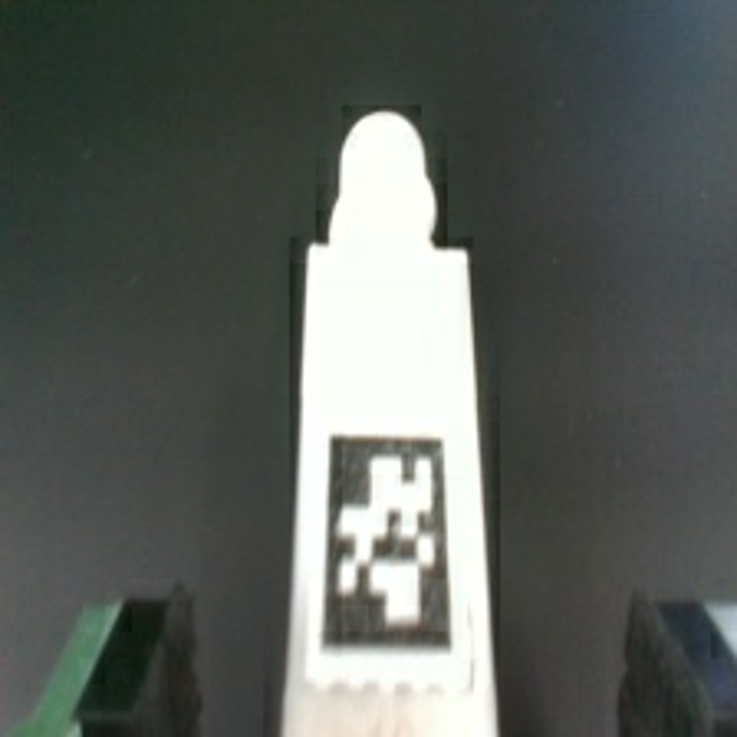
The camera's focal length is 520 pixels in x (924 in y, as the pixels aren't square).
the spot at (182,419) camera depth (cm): 12
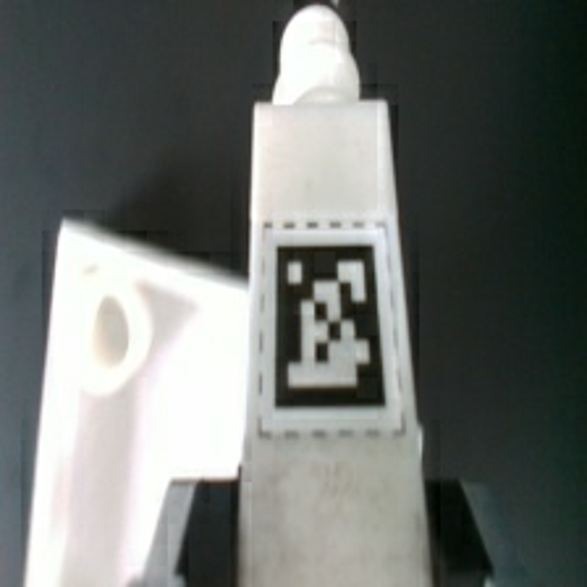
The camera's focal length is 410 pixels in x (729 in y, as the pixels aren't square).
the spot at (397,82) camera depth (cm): 23
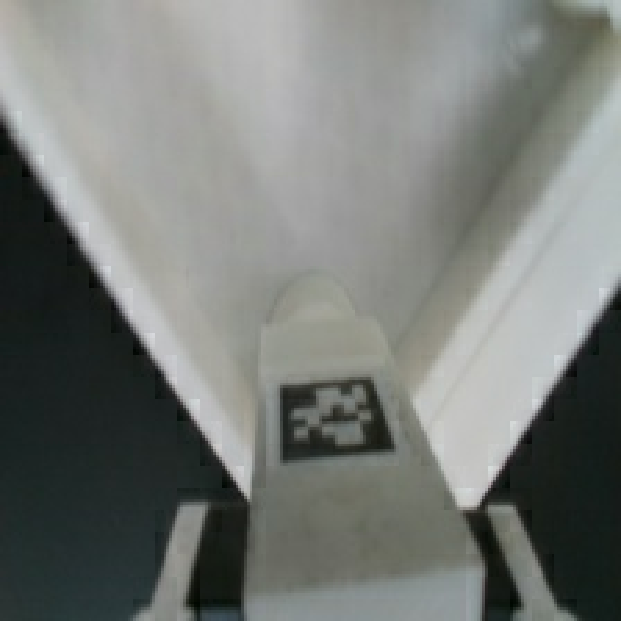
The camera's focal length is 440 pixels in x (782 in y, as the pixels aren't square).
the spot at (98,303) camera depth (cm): 14
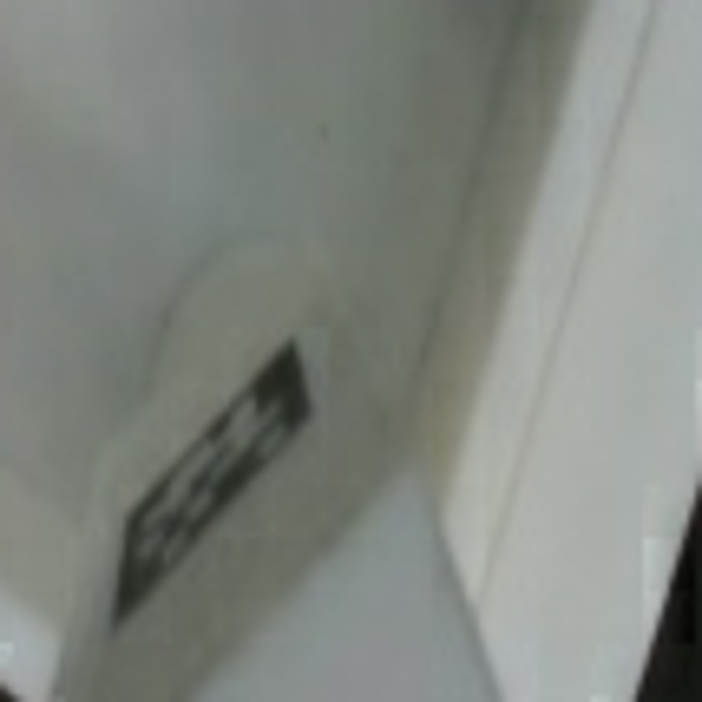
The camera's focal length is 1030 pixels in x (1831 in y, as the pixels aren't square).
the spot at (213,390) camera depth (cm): 11
